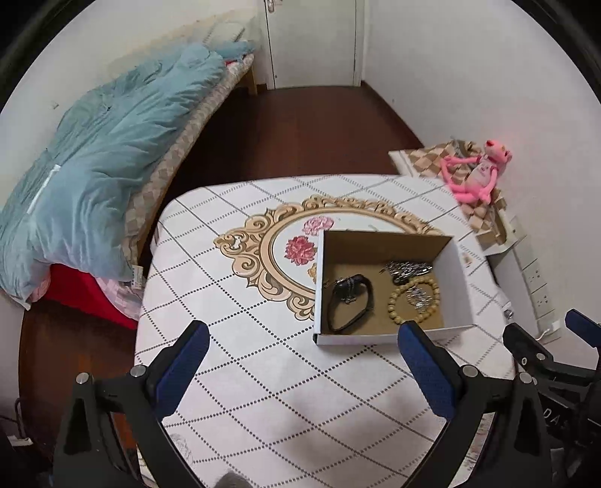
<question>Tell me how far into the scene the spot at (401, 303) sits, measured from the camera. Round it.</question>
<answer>About 0.28 metres.</answer>
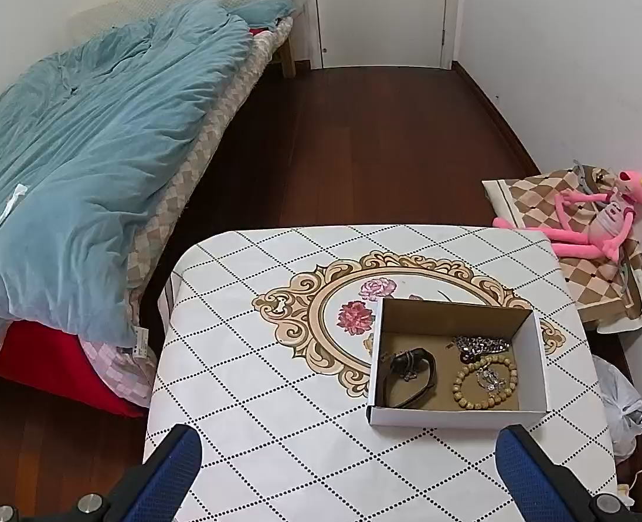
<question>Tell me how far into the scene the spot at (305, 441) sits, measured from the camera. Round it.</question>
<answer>About 0.35 metres.</answer>
